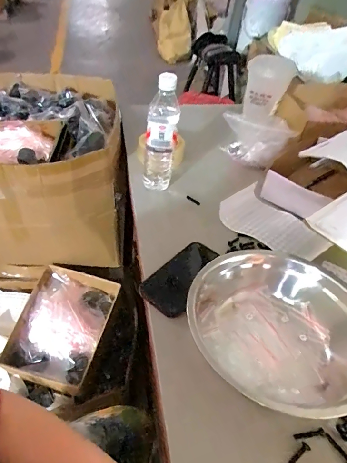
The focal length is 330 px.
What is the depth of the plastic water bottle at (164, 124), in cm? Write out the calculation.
Opposite edges: (170, 72), (153, 190)
Real span ≈ 24.1 cm
Span in the image = √((170 - 153)² + (190 - 72)²) = 119 px
Distance from the camera = focal length · real span / span in the image = 330 · 24.1 / 119 = 66.8 cm
